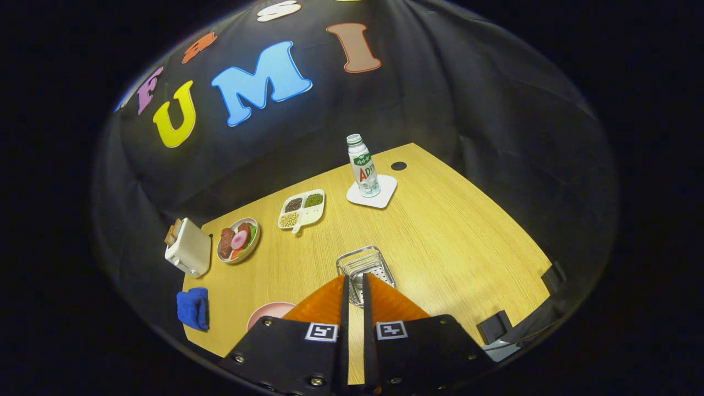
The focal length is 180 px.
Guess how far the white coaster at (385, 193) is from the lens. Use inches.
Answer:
about 19.8 in
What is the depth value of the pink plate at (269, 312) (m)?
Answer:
about 0.281 m
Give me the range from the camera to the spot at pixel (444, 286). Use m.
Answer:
about 0.264 m
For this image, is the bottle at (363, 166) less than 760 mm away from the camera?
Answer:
yes
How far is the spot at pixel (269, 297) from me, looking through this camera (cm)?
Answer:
about 34.1 cm
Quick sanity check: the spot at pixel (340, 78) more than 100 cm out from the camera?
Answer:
no
